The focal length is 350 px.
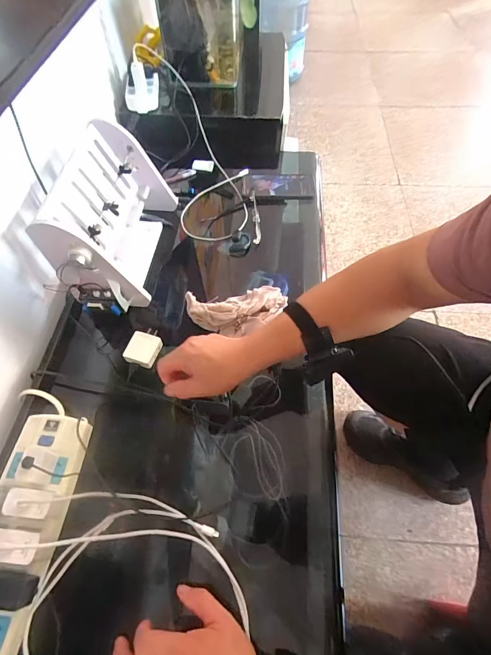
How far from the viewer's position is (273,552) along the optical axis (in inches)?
24.47

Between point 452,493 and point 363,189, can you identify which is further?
point 363,189

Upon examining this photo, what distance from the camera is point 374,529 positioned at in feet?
2.44

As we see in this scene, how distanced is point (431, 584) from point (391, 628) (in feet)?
0.38

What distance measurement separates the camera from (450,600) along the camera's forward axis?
661 mm

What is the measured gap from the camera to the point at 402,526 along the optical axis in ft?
2.44

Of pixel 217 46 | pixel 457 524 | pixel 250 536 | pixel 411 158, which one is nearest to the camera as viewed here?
pixel 250 536

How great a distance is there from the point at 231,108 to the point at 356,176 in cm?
61.7

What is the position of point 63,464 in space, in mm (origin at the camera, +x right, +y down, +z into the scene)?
(-241, 181, 460)

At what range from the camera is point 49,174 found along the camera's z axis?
2.013 feet

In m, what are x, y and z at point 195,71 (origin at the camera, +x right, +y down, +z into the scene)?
(-0.124, -0.627, 0.853)

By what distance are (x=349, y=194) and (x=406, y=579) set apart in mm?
1171

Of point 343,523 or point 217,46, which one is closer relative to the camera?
point 343,523

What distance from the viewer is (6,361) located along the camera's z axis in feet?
1.66

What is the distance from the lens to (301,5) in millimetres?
1449

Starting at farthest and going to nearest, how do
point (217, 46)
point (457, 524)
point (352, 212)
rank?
point (352, 212) → point (217, 46) → point (457, 524)

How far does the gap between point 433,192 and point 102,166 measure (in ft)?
4.00

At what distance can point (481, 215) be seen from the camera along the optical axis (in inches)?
12.28

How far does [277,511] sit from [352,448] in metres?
0.25

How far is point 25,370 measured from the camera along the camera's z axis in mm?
526

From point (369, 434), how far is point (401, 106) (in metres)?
1.59

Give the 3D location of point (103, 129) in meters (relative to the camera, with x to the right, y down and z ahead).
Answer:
(-0.250, -0.347, 0.610)

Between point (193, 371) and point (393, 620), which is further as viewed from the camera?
point (393, 620)
